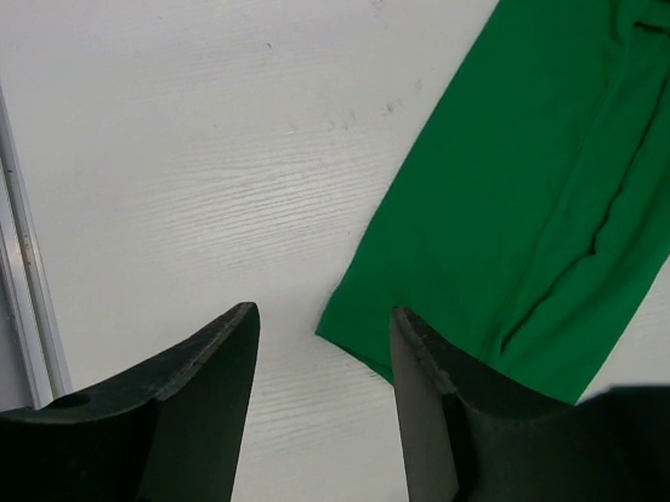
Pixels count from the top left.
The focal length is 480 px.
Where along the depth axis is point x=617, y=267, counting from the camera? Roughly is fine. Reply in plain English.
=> Along the camera's viewing axis, point x=617, y=267 is 15in out.
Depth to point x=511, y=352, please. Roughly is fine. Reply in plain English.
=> Point x=511, y=352 appears at a camera distance of 14in.
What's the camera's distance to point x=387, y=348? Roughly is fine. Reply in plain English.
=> From the look of it, point x=387, y=348 is 14in from the camera.
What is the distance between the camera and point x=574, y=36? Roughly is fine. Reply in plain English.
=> The scene depth at point x=574, y=36 is 15in.
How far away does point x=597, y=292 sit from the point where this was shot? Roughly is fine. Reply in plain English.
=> The range from the camera to point x=597, y=292 is 15in.
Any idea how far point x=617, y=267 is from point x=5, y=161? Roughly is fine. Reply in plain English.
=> The distance separating point x=617, y=267 and point x=5, y=161 is roughly 19in.
